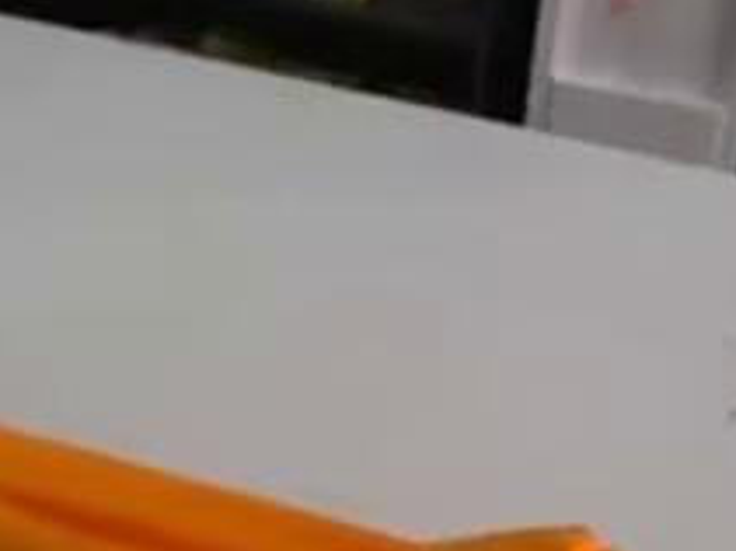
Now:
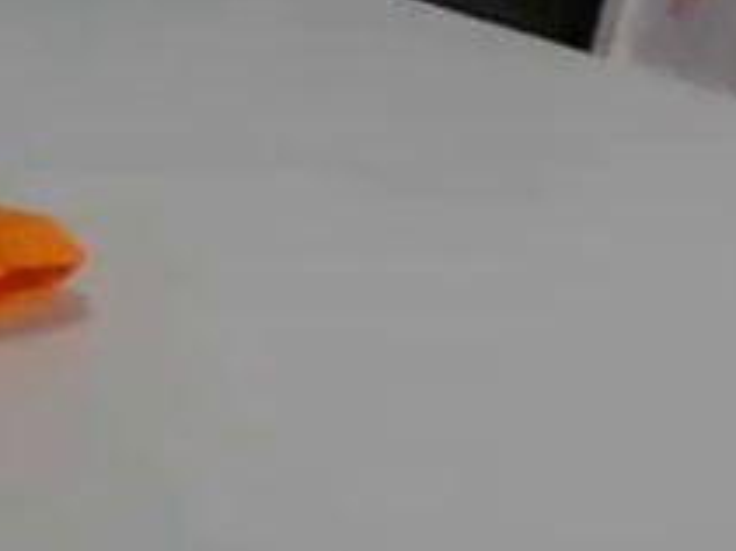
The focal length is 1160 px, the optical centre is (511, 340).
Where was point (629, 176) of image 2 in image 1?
[489, 268]
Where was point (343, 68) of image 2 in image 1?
[169, 172]
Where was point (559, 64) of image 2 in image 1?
[423, 132]
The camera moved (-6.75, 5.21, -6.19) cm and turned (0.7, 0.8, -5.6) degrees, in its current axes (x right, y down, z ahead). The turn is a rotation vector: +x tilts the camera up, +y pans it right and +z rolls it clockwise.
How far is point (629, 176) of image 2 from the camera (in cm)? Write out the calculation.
Same point in image 1: (489, 268)
Lens distortion: small
With the camera's turn undone = (489, 268) rotated by (-0.7, -0.8, 5.6) degrees = (479, 280)
Shift in x = 479 - 629 = -150 px
Pixels from centre = 479 - 511 = -32 px
Depth = (focal length × move right - pixels from centre × move ahead) / shift = (1160 × (-6.75) - (-32) × (-6.19)) / (-150) = (-7830 - 198.08) / (-150) = -8028.08 / (-150) = 53.5 cm
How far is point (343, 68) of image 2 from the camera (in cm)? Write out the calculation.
Same point in image 1: (169, 172)
Lens distortion: small
With the camera's turn undone = (169, 172) rotated by (-0.7, -0.8, 5.6) degrees = (169, 152)
Shift in x = 169 - 343 = -174 px
Pixels from centre = 169 - 511 = -342 px
Depth = (focal length × move right - pixels from centre × move ahead) / shift = (1160 × (-6.75) - (-342) × (-6.19)) / (-174) = (-7830 - 2116.98) / (-174) = -9946.98 / (-174) = 57.2 cm
